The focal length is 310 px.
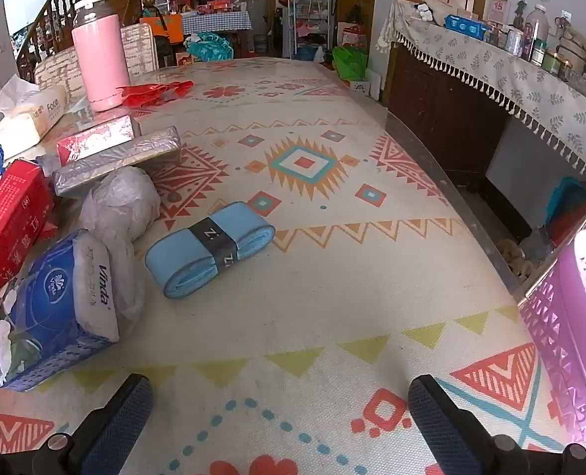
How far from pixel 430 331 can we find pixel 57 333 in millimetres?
159

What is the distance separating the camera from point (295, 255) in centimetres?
15.9

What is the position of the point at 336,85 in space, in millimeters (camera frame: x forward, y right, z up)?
(395, 62, 221)

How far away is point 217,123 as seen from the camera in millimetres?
283

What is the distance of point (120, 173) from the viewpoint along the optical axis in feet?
0.505

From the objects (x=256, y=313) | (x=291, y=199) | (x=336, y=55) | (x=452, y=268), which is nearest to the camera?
(x=256, y=313)

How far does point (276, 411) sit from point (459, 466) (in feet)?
0.229

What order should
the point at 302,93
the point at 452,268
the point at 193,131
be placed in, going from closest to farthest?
the point at 452,268 < the point at 193,131 < the point at 302,93

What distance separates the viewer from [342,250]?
162mm

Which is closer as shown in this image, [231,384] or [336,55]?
[231,384]

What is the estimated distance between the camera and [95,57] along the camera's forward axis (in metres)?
0.296

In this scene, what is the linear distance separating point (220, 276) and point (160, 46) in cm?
273.3

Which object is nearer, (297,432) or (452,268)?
(297,432)

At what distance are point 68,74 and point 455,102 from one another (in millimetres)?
1486

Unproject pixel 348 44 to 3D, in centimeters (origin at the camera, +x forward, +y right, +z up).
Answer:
(287.4, 62.5, 218.2)

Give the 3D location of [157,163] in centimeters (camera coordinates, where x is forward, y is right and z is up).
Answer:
(18.2, -8.7, 5.1)

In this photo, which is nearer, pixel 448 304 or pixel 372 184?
pixel 448 304

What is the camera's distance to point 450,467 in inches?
2.37

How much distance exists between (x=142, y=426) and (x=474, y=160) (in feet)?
5.830

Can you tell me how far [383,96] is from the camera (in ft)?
8.305

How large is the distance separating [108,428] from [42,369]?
53 mm

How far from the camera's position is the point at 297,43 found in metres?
3.239

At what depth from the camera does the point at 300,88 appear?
1.229 ft
